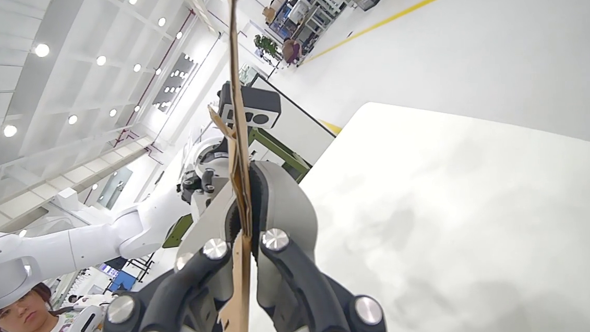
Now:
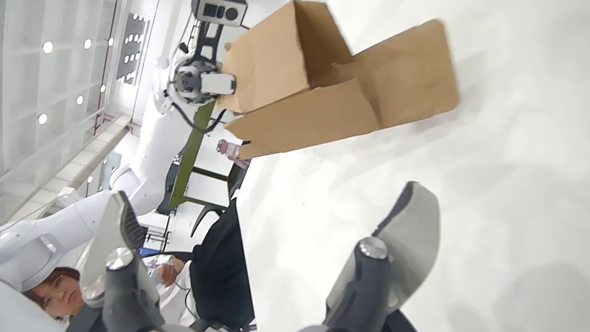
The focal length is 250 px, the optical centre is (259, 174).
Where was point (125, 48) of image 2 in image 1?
[169, 80]
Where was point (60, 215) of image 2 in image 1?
[52, 237]
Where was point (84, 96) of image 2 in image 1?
[117, 110]
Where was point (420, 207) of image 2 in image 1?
moved
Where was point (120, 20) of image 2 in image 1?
[172, 56]
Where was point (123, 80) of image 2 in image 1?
[158, 106]
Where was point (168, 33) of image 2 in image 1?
[211, 78]
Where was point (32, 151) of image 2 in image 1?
[51, 146]
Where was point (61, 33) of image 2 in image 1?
[117, 52]
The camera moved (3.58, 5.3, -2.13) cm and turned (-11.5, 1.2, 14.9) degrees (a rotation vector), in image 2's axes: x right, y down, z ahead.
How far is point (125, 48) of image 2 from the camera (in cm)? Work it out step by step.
Same point in image 1: (169, 80)
Lens distortion: small
Corrected for the turn = (169, 80) rotated by (11.5, -1.2, -14.9) degrees = (124, 48)
Shift in x = 124 − 125 = -1 px, too small to triangulate
Depth by eye ≈ 561.6 cm
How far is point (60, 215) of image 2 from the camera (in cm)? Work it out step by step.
Same point in image 1: (52, 237)
Lens distortion: too large to triangulate
Depth by eye ≈ 51.7 cm
